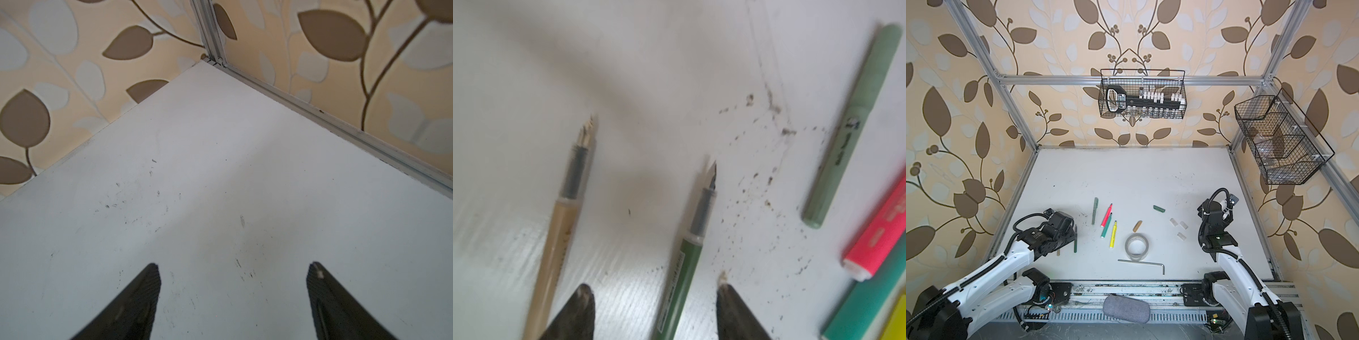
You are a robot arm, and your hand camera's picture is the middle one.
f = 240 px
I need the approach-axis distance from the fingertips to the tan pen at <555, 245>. 3.1 cm.
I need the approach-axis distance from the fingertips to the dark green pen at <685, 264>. 3.8 cm.
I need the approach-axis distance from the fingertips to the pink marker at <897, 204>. 6.7 cm.
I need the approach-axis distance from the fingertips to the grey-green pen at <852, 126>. 8.3 cm.
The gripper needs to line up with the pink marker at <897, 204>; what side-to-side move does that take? Right: 16.1 cm.
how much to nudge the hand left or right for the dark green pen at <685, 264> Right: 1.8 cm.
